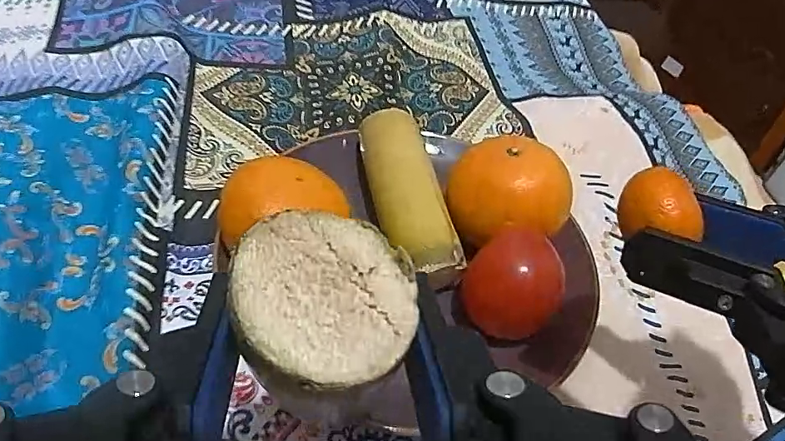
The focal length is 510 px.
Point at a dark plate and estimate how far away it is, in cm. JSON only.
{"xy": [568, 328], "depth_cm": 21.4}
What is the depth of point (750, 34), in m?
1.36
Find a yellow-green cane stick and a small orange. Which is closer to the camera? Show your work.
Yellow-green cane stick: at (407, 190), depth: about 25.1 cm
Small orange: at (660, 204), depth: about 13.4 cm
Depths: 13.4 < 25.1
Answer: small orange
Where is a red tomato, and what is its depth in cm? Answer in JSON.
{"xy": [511, 292], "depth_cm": 20.1}
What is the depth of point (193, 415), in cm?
7.4
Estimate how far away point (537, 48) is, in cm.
43.8
